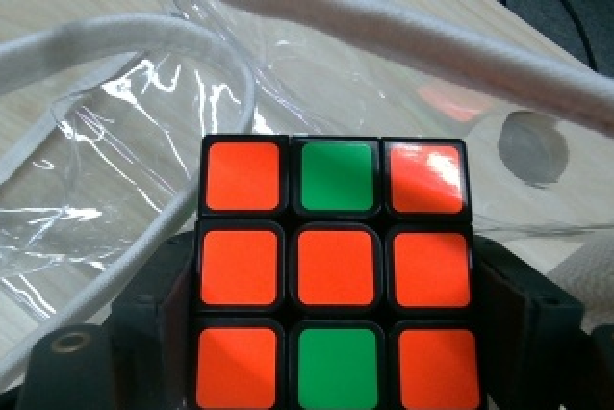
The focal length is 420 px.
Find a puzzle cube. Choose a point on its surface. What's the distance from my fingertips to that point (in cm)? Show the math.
Where the fingertips would meet: at (323, 255), depth ~ 11.2 cm
Puzzle cube: at (335, 280), depth ~ 8.1 cm
Forward = object depth - fingertip depth = 8.1 - 11.2 = -3.1 cm
Right of the fingertips ~ 0.0 cm
Down from the fingertips ~ 0.3 cm
Total distance = sqrt(forward**2 + right**2 + down**2) = sqrt((-3.1)**2 + 0.0**2 + 0.3**2) = 3.1 cm
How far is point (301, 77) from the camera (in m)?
0.272
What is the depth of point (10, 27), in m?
0.255
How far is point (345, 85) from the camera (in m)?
0.274
